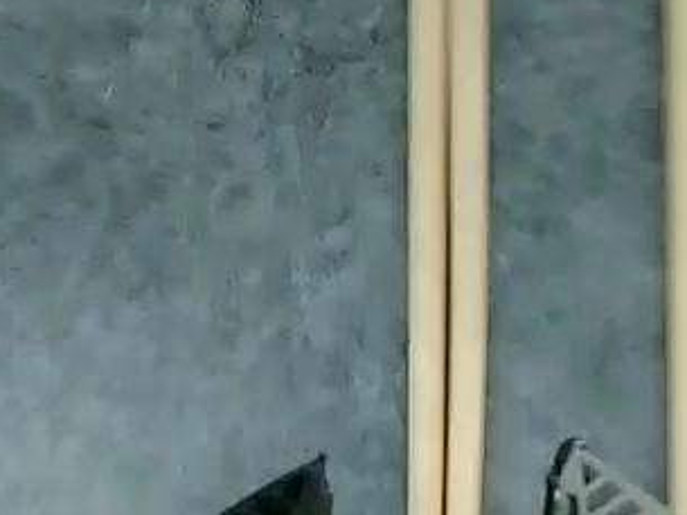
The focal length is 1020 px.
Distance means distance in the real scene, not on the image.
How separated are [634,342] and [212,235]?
72mm

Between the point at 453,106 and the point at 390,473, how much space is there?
63 mm

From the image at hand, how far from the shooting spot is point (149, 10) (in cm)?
16.4

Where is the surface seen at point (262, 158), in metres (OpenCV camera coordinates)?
(-0.013, -0.016, 0.167)

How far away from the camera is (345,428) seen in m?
0.174

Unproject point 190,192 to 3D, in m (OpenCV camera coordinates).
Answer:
(-0.025, -0.011, 0.169)

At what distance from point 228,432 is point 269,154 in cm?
4.8

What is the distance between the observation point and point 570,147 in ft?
0.538

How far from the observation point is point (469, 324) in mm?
166

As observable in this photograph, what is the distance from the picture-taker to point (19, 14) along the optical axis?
165 millimetres

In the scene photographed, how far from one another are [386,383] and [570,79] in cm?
5.8

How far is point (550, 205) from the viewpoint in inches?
6.52

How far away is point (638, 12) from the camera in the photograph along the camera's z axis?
0.524 ft

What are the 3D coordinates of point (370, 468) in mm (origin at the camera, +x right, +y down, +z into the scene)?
(5, 37, 175)

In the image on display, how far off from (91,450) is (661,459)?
9.9 centimetres

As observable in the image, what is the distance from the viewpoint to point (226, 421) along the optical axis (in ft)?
0.574

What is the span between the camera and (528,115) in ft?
0.536

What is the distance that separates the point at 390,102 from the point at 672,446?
7.4 centimetres
